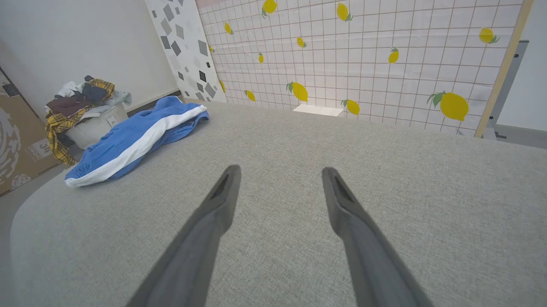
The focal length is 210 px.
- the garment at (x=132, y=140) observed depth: 36 cm.
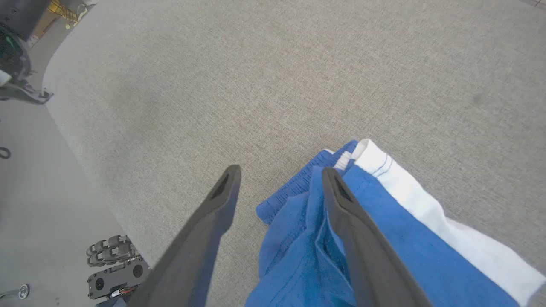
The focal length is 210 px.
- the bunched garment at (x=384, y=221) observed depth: 13 cm.
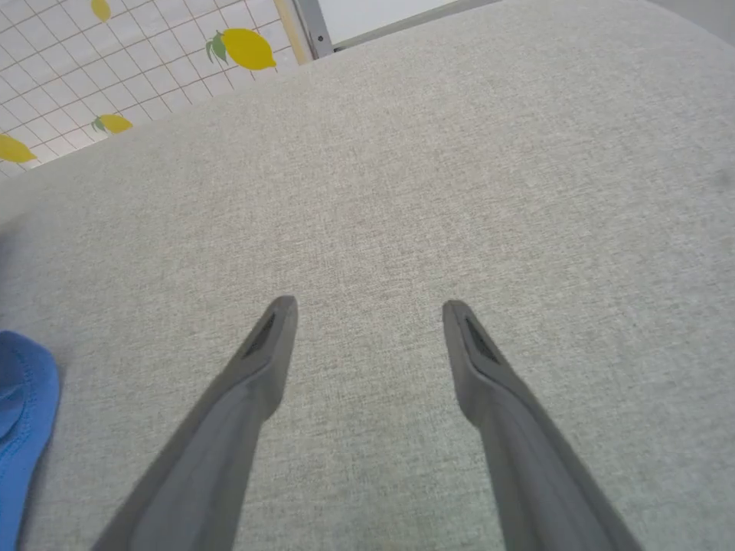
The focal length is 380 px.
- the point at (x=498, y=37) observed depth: 26 cm.
